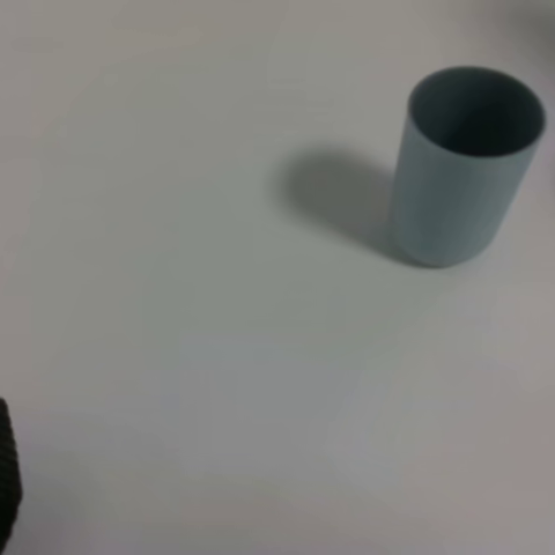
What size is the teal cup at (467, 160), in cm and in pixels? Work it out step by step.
True size ≈ 11.2 cm
Edge pixels: (448, 264), (485, 68)
Apparent size = √((485 − 448)² + (264 − 68)²) = 199 px
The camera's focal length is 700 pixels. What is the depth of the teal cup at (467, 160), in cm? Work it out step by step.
Depth = focal length × true size ÷ apparent size = 700 × 11.2 ÷ 199 = 39.4 cm
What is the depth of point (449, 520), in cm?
32.6
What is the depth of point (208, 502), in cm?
33.5
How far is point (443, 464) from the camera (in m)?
0.344
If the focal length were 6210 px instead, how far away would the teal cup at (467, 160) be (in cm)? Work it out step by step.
Depth = focal length × true size ÷ apparent size = 6210 × 11.2 ÷ 199 = 349.5 cm
